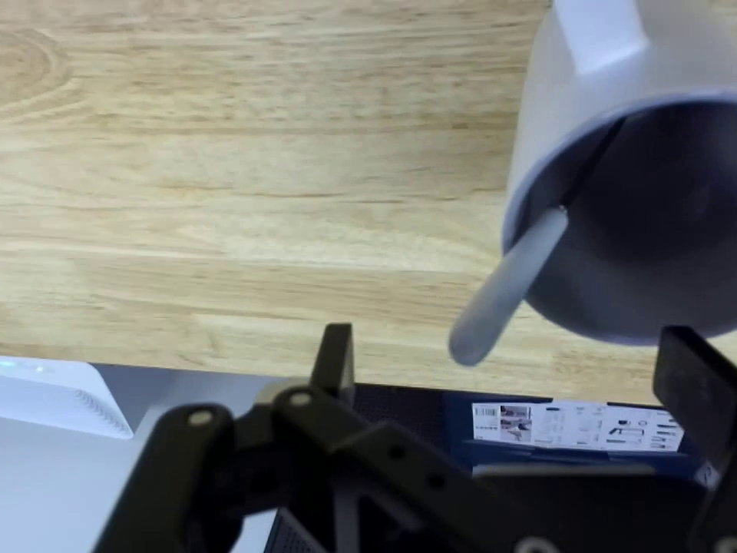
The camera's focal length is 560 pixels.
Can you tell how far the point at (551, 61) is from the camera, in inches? 6.8 in.
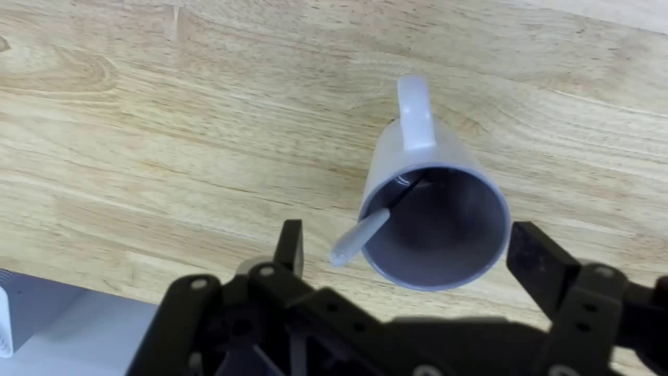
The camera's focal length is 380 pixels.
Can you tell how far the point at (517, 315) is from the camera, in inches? 15.5 in.
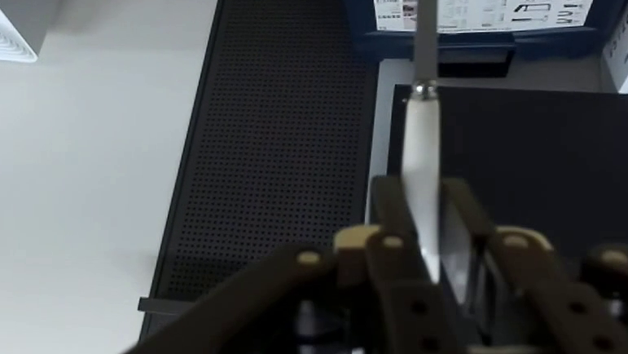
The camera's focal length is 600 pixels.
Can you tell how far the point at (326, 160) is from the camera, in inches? 37.1 in.
